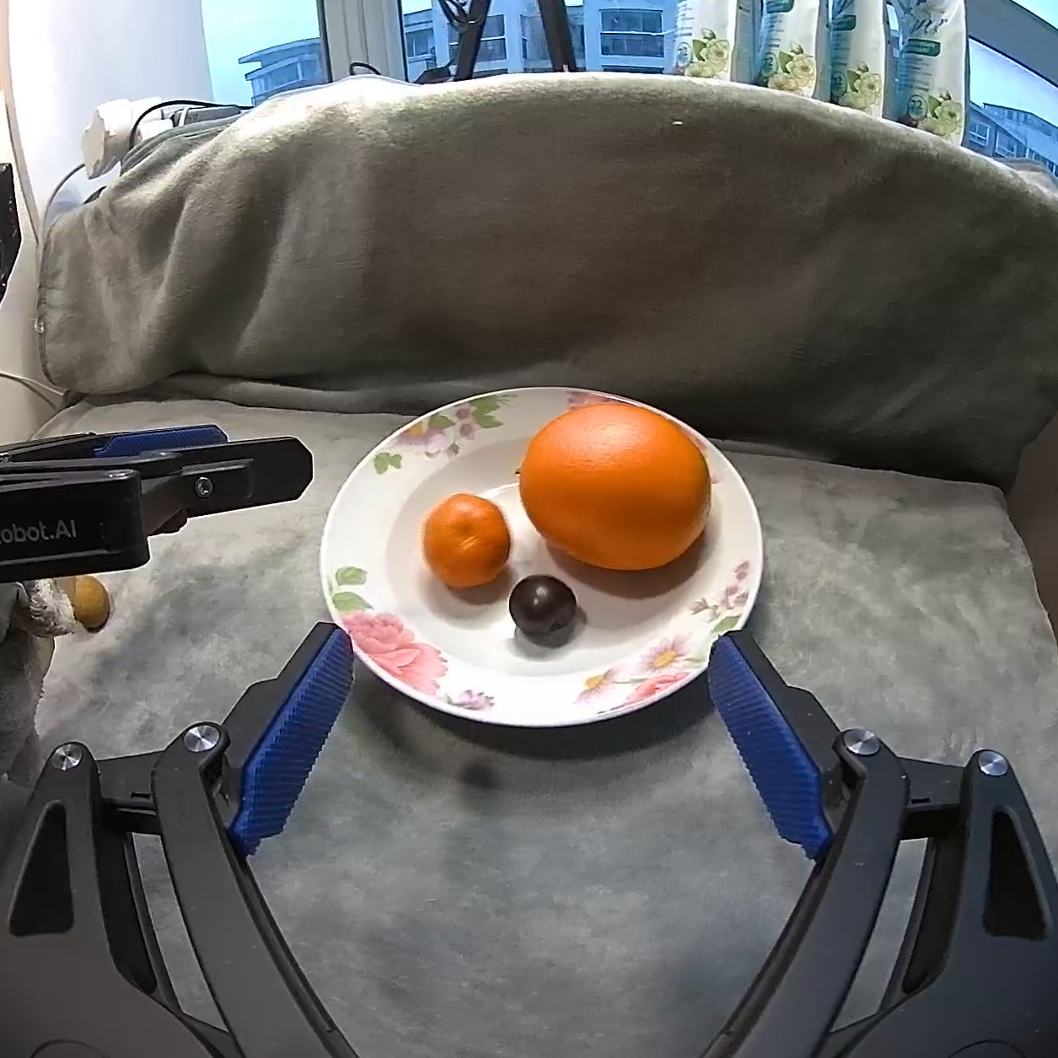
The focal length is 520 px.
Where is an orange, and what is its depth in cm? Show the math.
Pixel: (614, 481)
Opposite edges: (524, 457), (707, 514)
Apparent size = √((707 - 524)² + (514 - 457)²) = 192 px
Real size ≈ 7.3 cm
Depth = focal length × real size / apparent size = 520 × 7.3 / 192 = 19.8 cm
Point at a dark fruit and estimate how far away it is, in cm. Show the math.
Pixel: (544, 607)
Opposite edges: (510, 615), (573, 594)
Apparent size = √((573 - 510)² + (615 - 594)²) = 66 px
Real size ≈ 2.5 cm
Depth = focal length × real size / apparent size = 520 × 2.5 / 66 = 19.7 cm
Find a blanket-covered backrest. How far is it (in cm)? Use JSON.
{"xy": [764, 264], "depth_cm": 20.9}
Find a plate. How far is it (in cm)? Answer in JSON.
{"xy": [440, 645], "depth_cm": 18.3}
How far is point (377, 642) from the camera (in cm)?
17.2
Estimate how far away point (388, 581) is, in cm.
20.4
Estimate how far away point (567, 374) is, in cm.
28.7
